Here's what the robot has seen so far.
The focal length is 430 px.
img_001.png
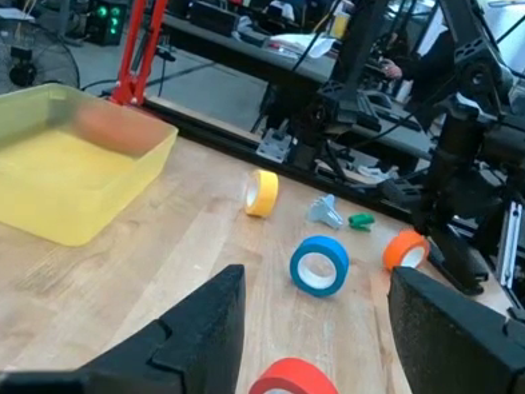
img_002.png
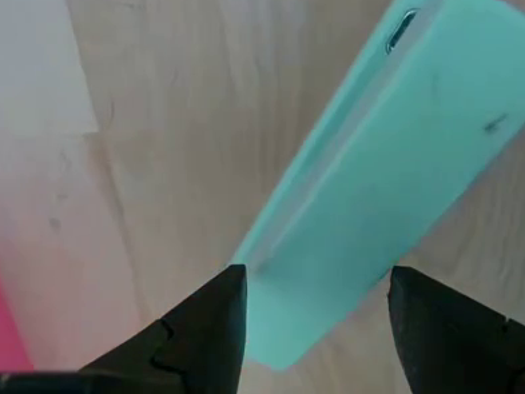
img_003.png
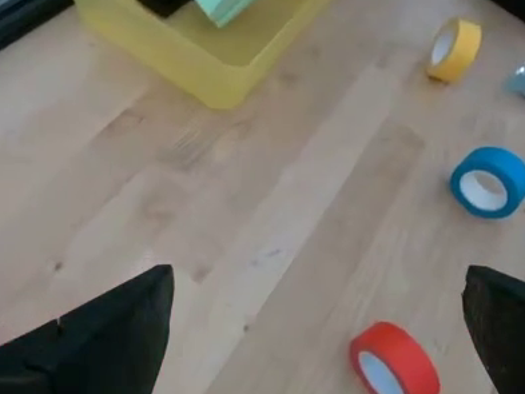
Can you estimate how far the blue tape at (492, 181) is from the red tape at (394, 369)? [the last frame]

8.1 in

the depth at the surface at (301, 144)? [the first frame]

30.7 in

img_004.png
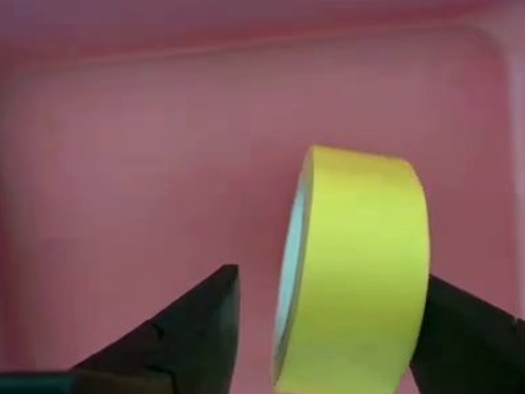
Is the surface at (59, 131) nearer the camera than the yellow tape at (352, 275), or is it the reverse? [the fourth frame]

the yellow tape at (352, 275)

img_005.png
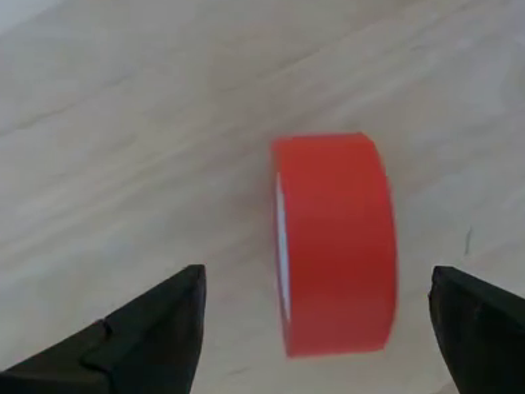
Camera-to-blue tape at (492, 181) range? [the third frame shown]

14.9 in

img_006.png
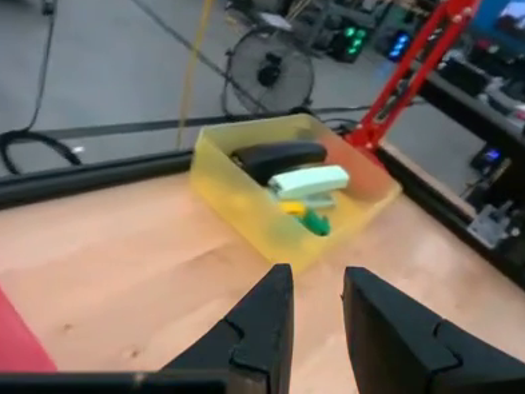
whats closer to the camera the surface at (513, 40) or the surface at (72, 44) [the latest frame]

the surface at (513, 40)

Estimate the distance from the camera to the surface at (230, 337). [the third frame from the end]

3.6 in

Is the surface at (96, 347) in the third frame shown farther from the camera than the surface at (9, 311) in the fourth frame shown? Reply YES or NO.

NO

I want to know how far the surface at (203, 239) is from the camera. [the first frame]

19.8 in

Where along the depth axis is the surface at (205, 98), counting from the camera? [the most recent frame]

123.7 in

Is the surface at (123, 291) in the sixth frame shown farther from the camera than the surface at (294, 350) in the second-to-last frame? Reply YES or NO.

YES

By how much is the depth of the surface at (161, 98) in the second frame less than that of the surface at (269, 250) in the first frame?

15.6 in

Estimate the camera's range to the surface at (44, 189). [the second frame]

5.9 in

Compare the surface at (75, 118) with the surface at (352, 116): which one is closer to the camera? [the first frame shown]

the surface at (75, 118)

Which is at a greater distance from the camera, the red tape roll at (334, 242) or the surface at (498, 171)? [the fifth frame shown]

the surface at (498, 171)

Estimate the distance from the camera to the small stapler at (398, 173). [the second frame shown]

3.5 in

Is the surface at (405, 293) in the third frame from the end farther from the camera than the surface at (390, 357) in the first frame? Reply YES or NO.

NO

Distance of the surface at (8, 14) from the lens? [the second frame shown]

5.2 in

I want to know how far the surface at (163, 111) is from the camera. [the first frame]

32.6 in

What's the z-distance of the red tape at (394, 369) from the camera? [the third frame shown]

10.4 in

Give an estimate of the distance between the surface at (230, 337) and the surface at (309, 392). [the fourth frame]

0.8 in

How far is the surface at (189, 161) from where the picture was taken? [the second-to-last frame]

5.7 in

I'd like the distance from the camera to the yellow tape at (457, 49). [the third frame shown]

17.2 in

